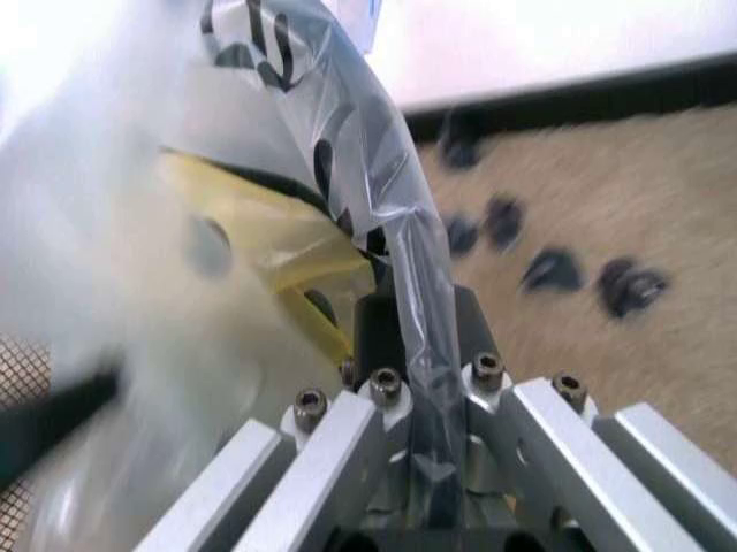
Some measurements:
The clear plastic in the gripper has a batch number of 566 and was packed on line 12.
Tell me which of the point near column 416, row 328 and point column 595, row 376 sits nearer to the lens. The point near column 416, row 328
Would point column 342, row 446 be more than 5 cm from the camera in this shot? Yes
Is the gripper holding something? Yes, it is holding clear plastic.
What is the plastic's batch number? Batch number 566
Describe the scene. A gripper with metal fingers holds a strip of clear, crinkled plastic with dark printing on it. On the left is a blurry, translucent whitish plastic mass with a yellow part. Several small dark objects lie on a tan carpet-like surface to the right, with a dark strip and a bright white area behind them.
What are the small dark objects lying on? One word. Carpet
